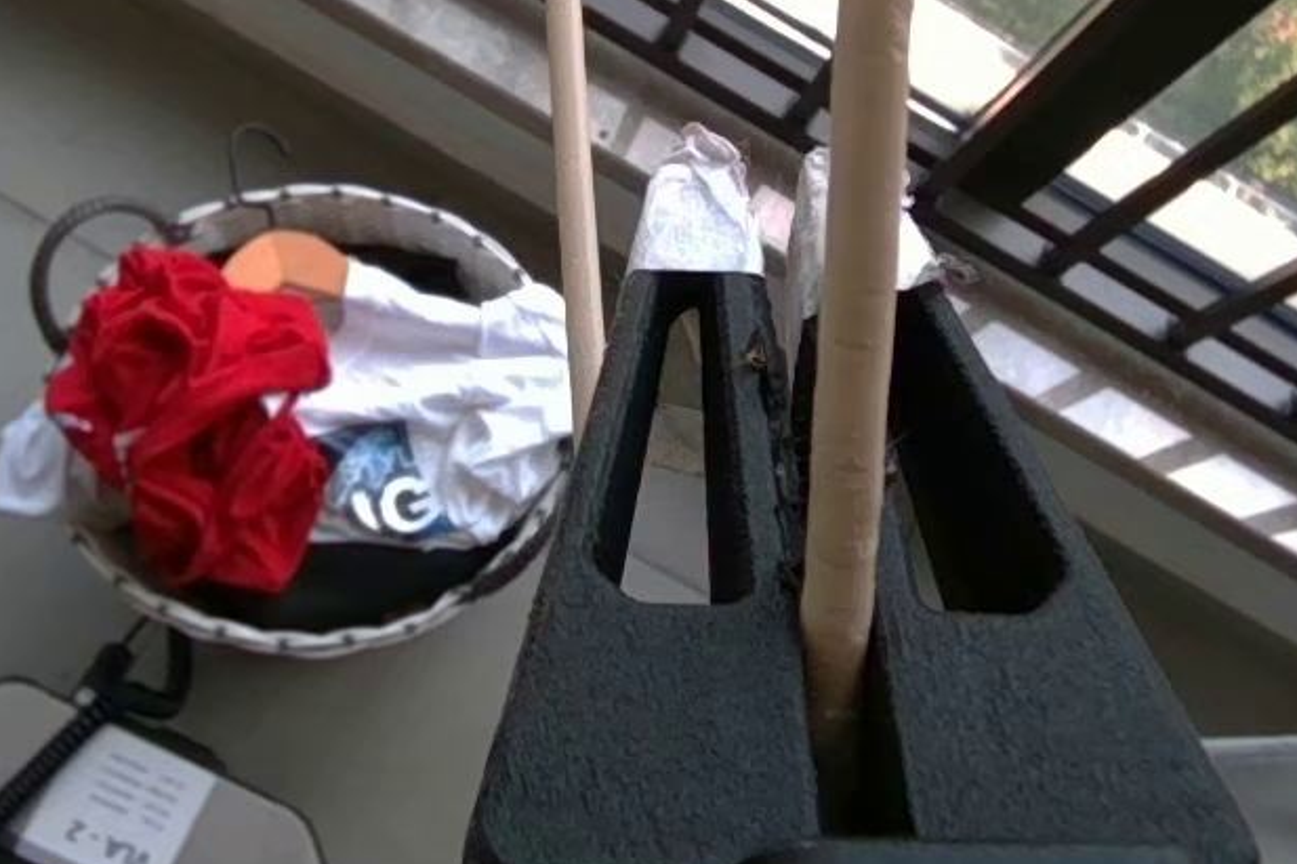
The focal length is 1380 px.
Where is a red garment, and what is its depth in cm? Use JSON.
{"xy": [188, 347], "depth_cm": 87.5}
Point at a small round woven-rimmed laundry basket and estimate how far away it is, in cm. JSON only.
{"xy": [373, 221], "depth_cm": 106.8}
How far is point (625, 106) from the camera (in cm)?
118.8
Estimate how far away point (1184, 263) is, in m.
1.19
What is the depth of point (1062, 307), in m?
1.18
